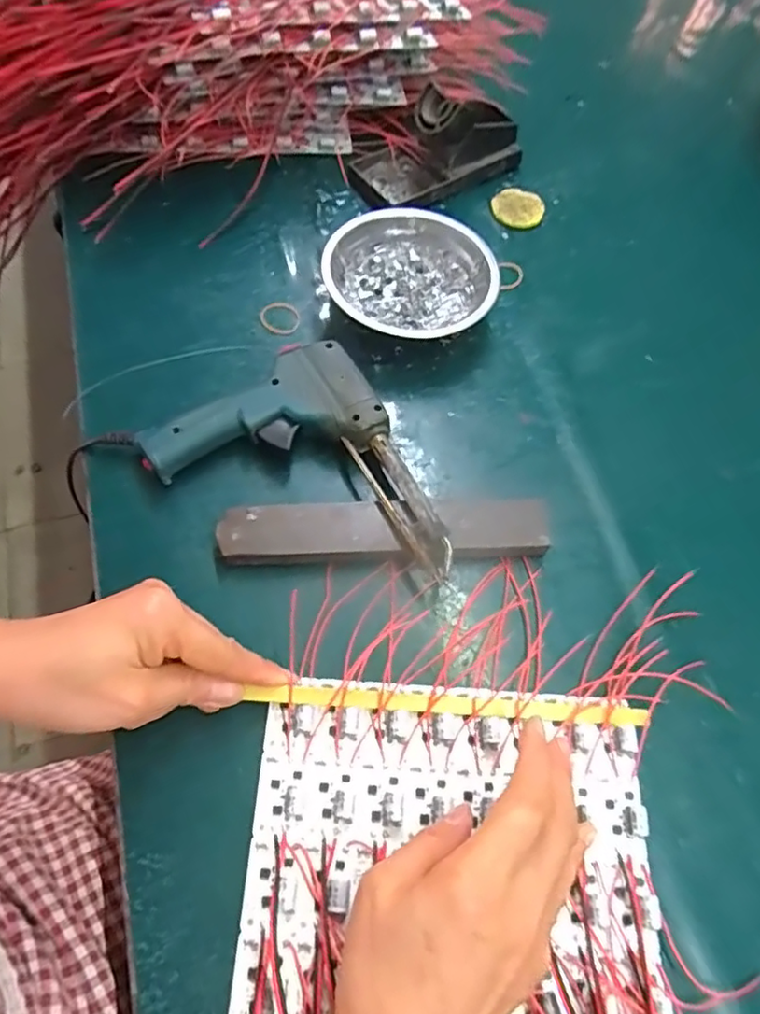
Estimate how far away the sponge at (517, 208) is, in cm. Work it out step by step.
Endpoints: (489, 208), (545, 208)
Actual span ≈ 4.9 cm
Span in the image = 545 - 489 = 56 px
Focal length ≈ 610 px
Distance = focal length × actual span / span in the image = 610 × 4.9 / 56 = 53.4 cm
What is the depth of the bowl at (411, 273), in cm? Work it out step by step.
Endpoints: (320, 273), (500, 273)
Actual span ≈ 13.6 cm
Span in the image = 500 - 320 = 180 px
Distance = focal length × actual span / span in the image = 610 × 13.6 / 180 = 46.1 cm
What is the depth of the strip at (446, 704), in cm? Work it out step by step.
Endpoints: (244, 689), (649, 714)
Actual span ≈ 22.4 cm
Span in the image = √((649 - 244)² + (714 - 689)²) = 406 px
Distance = focal length × actual span / span in the image = 610 × 22.4 / 406 = 33.7 cm
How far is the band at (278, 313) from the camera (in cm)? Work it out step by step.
Endpoints: (258, 319), (300, 319)
Actual span ≈ 3.2 cm
Span in the image = 300 - 258 = 42 px
Distance = focal length × actual span / span in the image = 610 × 3.2 / 42 = 46.5 cm
